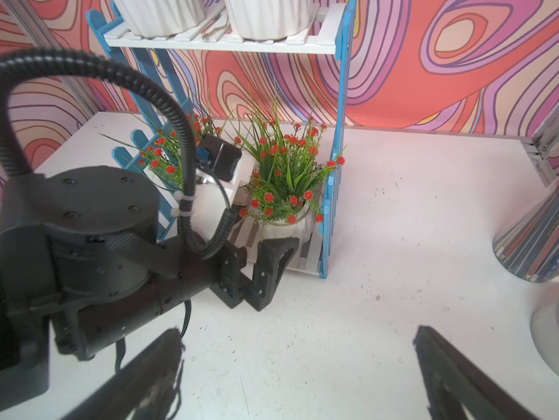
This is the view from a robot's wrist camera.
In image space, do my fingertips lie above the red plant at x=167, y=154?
No.
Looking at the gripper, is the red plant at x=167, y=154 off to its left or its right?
The answer is left.
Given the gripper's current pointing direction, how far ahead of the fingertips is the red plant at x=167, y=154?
314 mm along the approach axis.
